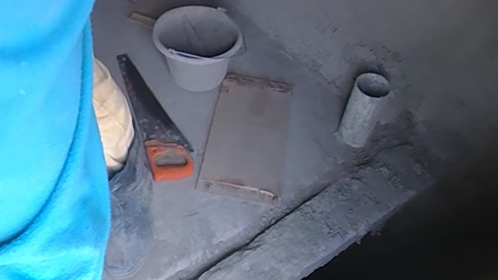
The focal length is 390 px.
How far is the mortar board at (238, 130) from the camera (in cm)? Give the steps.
Opposite edges: (259, 77), (237, 197)
True size ≈ 33.8 cm
Apparent size = √((259 − 237)² + (197 − 77)²) = 122 px
Distance = focal length × true size ÷ apparent size = 390 × 33.8 ÷ 122 = 108.0 cm
